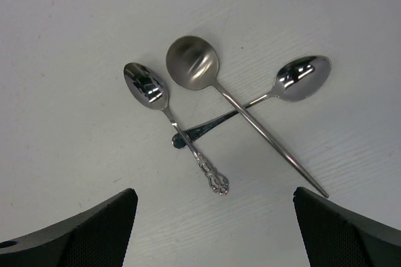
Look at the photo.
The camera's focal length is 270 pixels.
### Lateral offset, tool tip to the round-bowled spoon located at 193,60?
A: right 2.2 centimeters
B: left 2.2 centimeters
B

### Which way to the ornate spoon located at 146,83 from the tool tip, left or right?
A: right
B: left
B

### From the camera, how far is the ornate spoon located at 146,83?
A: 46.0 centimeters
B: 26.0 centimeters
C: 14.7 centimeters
B

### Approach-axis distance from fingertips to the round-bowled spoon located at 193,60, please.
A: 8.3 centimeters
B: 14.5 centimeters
B

